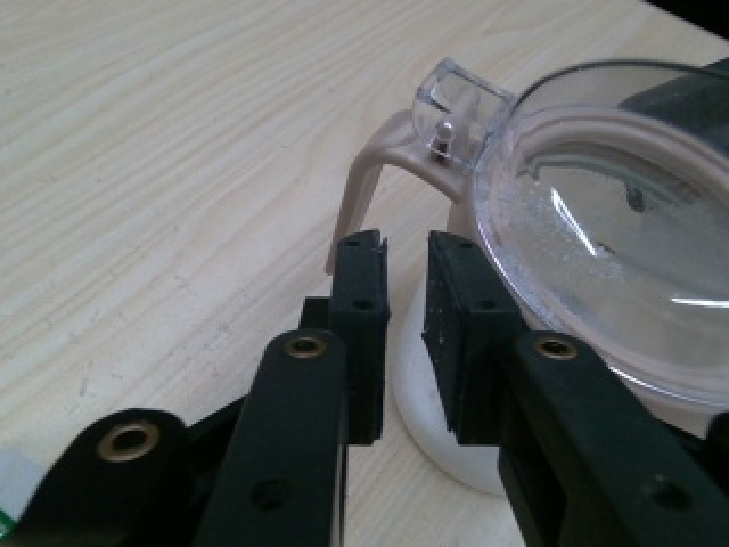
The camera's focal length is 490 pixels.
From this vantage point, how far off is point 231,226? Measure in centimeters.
About 20.4cm.
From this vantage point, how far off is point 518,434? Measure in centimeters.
About 7.3cm.
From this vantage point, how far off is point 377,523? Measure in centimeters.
About 15.0cm.
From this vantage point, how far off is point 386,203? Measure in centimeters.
About 22.2cm.
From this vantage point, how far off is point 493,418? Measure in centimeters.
About 8.0cm.
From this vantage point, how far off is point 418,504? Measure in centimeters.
About 15.4cm.
